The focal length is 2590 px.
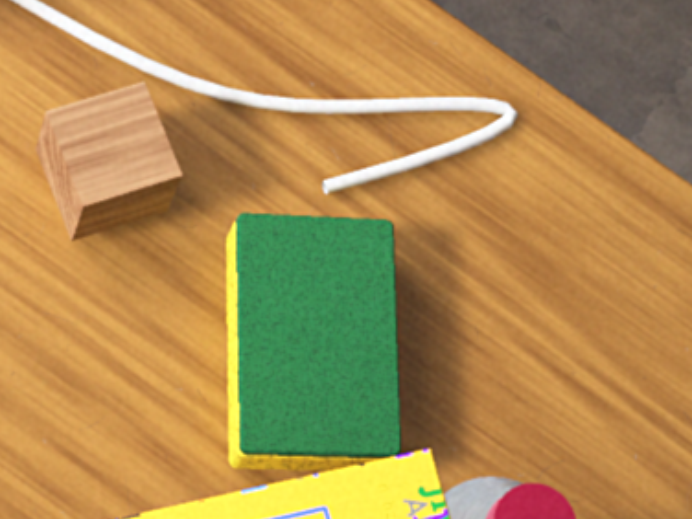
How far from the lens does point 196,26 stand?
111.4cm

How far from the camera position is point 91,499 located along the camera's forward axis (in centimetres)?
103.7

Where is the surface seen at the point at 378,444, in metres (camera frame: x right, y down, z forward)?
(0.013, 0.074, 1.039)

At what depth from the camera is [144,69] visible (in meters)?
1.098

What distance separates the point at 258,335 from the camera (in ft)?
3.424

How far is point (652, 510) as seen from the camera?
3.561ft

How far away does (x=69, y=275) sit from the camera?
1.066 metres

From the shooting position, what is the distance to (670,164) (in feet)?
5.739

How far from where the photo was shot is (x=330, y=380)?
1.044 meters
